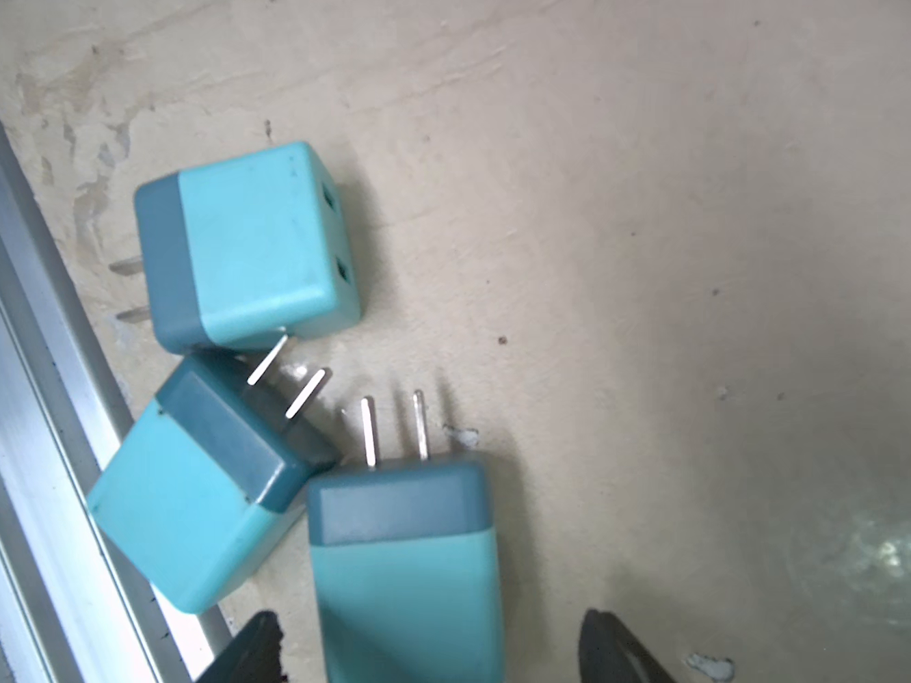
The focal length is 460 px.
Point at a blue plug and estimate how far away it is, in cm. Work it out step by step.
Pixel: (401, 533)
Edge pixels: (311, 555), (495, 538)
Size in pixels = √((495 − 311)² + (555 − 538)²) = 185 px
Physical size ≈ 4.0 cm
Depth = focal length × physical size ÷ size in pixels = 460 × 4.0 ÷ 185 = 9.9 cm
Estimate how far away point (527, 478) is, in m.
0.121
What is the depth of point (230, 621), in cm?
13.1
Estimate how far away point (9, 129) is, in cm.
15.0
